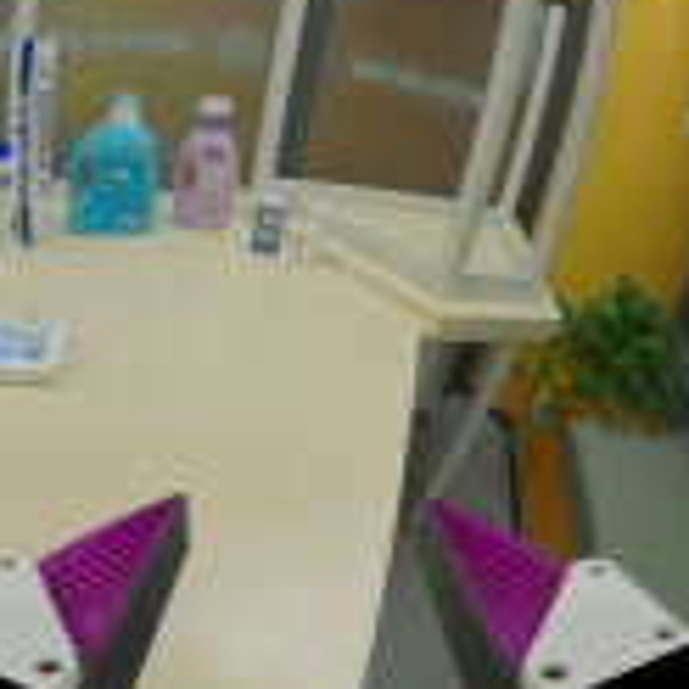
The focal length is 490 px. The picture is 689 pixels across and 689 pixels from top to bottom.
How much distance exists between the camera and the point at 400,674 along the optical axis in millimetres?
1071

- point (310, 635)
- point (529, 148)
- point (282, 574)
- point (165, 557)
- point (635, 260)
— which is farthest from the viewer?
point (635, 260)

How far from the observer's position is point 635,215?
1.433 m

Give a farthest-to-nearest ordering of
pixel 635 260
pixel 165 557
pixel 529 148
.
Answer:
pixel 635 260
pixel 529 148
pixel 165 557

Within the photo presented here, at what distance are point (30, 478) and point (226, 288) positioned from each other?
18.72 inches

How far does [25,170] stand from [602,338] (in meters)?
1.440

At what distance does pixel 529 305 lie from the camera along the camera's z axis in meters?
0.988

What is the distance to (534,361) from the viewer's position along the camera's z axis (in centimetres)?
179.5

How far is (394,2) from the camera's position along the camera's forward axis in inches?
42.64

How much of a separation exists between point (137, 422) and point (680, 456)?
1.475 metres

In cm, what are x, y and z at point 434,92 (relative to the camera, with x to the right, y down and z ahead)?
(27.5, -73.2, 128.8)

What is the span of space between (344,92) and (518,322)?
0.780 m

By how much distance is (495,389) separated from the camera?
1.126m

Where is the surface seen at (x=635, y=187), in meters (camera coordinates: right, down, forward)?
(1.004, -0.513, 1.390)

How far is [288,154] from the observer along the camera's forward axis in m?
1.189

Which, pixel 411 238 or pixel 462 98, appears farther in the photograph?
pixel 462 98

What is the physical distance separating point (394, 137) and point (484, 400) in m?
0.788

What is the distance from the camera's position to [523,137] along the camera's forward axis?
1.268 metres

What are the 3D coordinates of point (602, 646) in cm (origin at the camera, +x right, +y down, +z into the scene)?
(5.0, 5.8, 6.9)

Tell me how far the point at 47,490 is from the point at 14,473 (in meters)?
0.045

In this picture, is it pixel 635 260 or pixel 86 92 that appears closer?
pixel 86 92

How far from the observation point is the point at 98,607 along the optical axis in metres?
0.087

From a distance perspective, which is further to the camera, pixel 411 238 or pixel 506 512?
pixel 506 512
